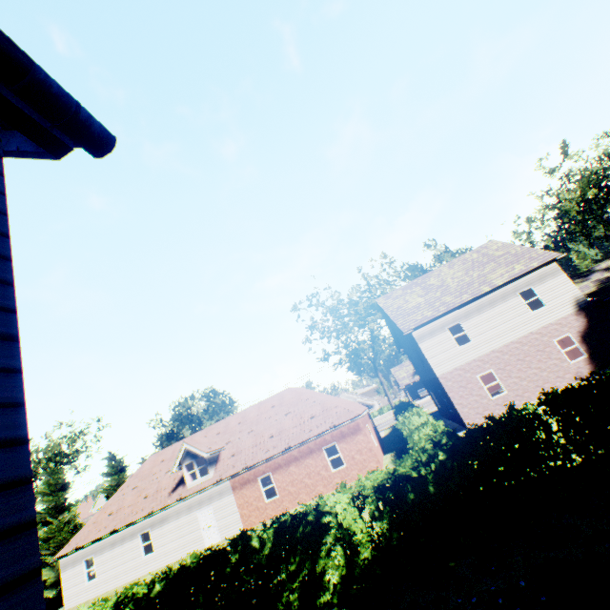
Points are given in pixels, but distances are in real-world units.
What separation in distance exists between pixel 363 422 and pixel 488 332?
1031 centimetres

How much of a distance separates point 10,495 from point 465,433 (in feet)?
32.8

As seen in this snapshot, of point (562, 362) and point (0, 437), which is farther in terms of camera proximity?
point (562, 362)

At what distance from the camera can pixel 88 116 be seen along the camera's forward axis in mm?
2377

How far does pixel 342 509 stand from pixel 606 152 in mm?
42937

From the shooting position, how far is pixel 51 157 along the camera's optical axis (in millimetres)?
2480

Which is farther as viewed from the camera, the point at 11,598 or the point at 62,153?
the point at 62,153

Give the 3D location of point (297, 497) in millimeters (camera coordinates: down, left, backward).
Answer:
(12653, 471, -20094)

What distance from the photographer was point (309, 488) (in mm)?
20047

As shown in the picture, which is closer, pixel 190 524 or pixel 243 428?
pixel 190 524

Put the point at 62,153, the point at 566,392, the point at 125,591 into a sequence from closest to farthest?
the point at 62,153 < the point at 566,392 < the point at 125,591

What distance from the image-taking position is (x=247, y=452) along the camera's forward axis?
2250 cm

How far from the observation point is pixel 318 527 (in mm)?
7695

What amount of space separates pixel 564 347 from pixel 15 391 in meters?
29.9

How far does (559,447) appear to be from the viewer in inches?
314

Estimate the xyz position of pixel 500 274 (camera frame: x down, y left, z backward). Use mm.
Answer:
(-2147, -13576, -21141)

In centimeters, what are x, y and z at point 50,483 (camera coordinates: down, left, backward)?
(1557, 2222, -2658)

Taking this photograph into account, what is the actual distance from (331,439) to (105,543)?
1870cm

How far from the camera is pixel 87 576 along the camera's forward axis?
22281mm

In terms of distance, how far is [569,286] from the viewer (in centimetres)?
1934

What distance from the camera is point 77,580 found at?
22312 millimetres

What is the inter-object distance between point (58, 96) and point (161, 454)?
32.3 metres

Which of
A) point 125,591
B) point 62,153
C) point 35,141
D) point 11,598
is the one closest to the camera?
point 11,598
